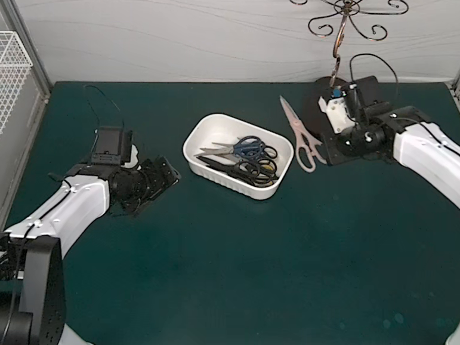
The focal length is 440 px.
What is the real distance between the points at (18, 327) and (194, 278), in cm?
48.1
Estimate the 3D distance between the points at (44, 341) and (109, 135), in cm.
36.3
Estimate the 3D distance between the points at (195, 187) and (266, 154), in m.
0.188
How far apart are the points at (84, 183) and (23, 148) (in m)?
0.652
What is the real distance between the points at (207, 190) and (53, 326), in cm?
56.0
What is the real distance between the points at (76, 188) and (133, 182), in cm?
17.9
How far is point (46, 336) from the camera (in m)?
0.460
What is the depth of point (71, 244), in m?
0.561
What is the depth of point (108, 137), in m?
0.749
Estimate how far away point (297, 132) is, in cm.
95.1
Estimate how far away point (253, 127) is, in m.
1.074
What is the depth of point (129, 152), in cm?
78.7
